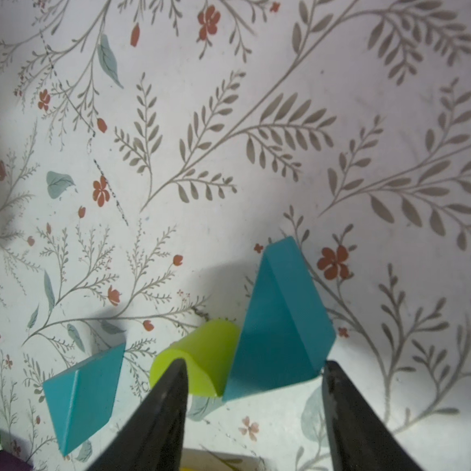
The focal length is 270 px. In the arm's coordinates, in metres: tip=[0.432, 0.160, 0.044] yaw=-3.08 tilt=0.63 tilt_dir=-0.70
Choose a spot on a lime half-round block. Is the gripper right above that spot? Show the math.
Lime half-round block: at (205, 347)
Spot straight below the gripper: (256, 377)
Error right in the image ≈ -0.025 m
Error up in the image ≈ 0.004 m
Image right, in the arm's axes = (cos(yaw), sin(yaw)) = (cos(-3.08), sin(-3.08)) = (-0.998, -0.062)
Image up, in the arm's axes = (-sin(yaw), cos(yaw)) = (0.062, -0.998)
Move = error right × image right + error up × image up = -0.025 × (-0.998, -0.062) + 0.004 × (0.062, -0.998) = (0.025, -0.002) m
New position = tip + move = (0.432, 0.160) + (0.025, -0.002) = (0.457, 0.158) m
Distance to move = √(0.025² + (-0.002)²) = 0.025 m
Lined up (within 0.02 m)? 0.025 ≥ 0.02, so no
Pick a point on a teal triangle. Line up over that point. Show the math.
Teal triangle: at (286, 339)
Spot straight below the gripper: (256, 377)
Error right in the image ≈ 0.012 m
Error up in the image ≈ 0.016 m
Image right, in the arm's axes = (cos(yaw), sin(yaw)) = (cos(-3.08), sin(-3.08)) = (-0.998, -0.062)
Image up, in the arm's axes = (-sin(yaw), cos(yaw)) = (0.062, -0.998)
Move = error right × image right + error up × image up = 0.012 × (-0.998, -0.062) + 0.016 × (0.062, -0.998) = (-0.011, -0.017) m
New position = tip + move = (0.432, 0.160) + (-0.011, -0.017) = (0.421, 0.143) m
Distance to move = √((-0.011)² + (-0.017)²) = 0.02025 m
Lined up before the move (within 0.02 m)? 0.02025 ≥ 0.02, so no
